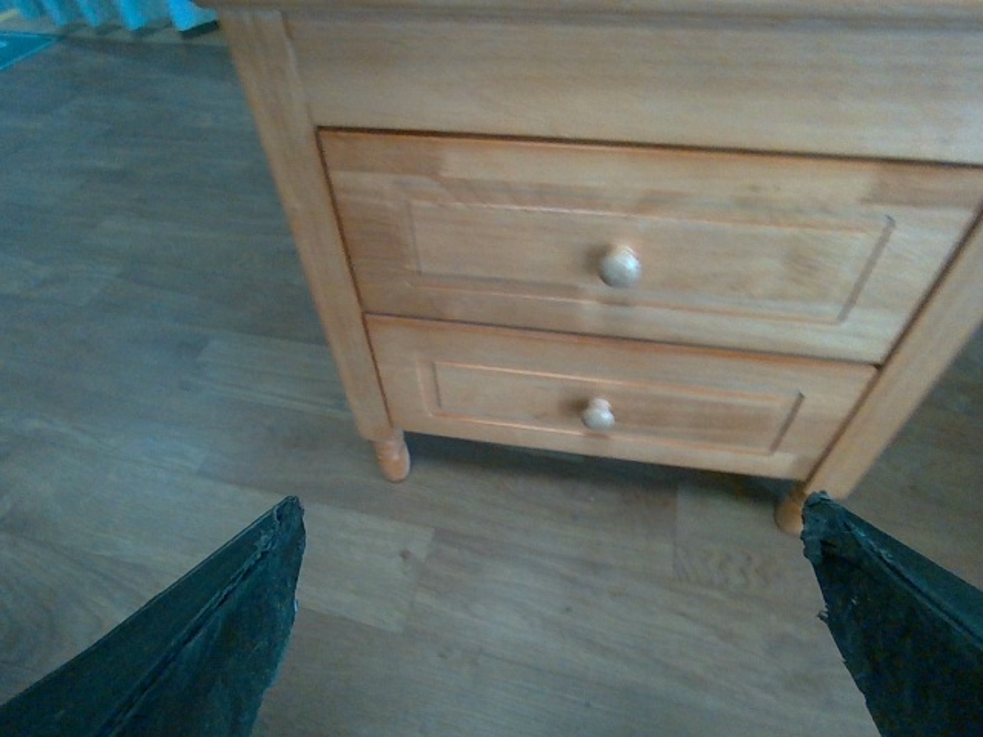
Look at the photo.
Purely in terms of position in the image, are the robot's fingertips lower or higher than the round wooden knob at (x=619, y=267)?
Lower
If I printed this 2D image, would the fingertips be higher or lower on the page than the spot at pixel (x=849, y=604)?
Higher
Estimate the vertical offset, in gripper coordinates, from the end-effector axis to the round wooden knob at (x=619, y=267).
Down 0.060 m
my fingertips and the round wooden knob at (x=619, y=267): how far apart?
About 0.296 m
